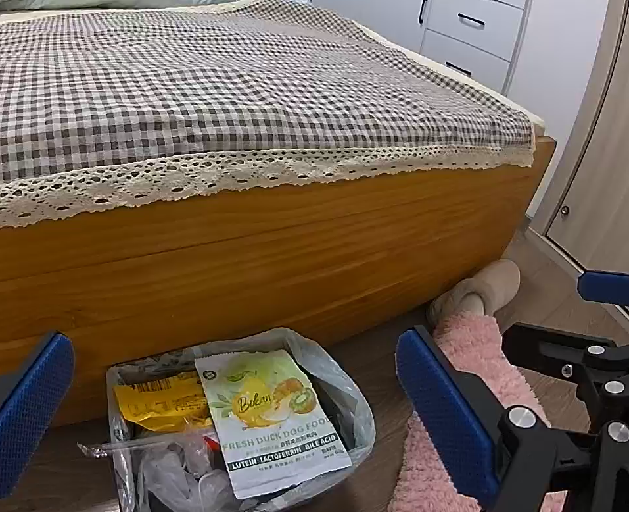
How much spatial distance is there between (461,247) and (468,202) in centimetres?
11.8

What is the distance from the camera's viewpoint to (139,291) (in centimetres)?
31.8

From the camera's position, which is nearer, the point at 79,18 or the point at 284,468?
the point at 284,468

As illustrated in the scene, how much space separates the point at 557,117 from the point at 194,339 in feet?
4.246

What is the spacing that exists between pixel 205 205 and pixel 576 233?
1311 millimetres

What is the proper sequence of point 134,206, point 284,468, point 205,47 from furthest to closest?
point 205,47
point 284,468
point 134,206

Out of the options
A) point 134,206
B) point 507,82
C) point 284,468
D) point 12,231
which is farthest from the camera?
point 507,82

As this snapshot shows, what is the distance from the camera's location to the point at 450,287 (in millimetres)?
792

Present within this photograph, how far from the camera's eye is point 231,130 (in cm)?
30.1

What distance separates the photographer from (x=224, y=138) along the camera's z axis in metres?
0.297

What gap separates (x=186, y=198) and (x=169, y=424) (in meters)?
0.239

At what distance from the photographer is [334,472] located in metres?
0.373

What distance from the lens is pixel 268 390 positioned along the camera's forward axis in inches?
16.72

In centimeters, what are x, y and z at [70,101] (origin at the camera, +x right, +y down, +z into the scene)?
(-19.0, -12.2, 26.1)

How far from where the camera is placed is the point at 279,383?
0.434 metres

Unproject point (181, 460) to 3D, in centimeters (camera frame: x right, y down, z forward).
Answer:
(-12.3, 20.9, 35.4)

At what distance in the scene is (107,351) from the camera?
13.60 inches

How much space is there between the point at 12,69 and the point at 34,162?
179mm

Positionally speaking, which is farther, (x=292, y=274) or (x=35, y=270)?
(x=292, y=274)

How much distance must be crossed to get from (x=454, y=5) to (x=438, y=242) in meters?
1.206

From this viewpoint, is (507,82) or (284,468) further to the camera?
(507,82)

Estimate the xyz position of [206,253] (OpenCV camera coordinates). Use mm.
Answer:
(-91, -1, 334)

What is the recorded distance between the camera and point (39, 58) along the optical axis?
0.343m
